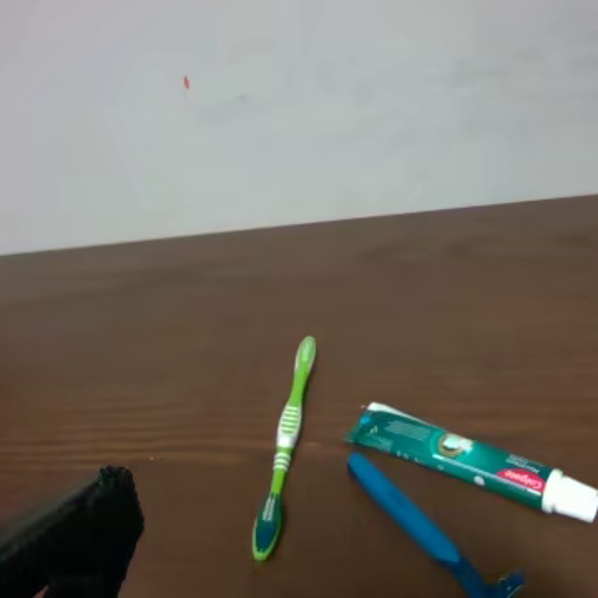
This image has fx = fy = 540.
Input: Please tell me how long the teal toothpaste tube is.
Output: About 13.9cm
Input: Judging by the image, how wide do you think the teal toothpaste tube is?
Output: About 2.2cm
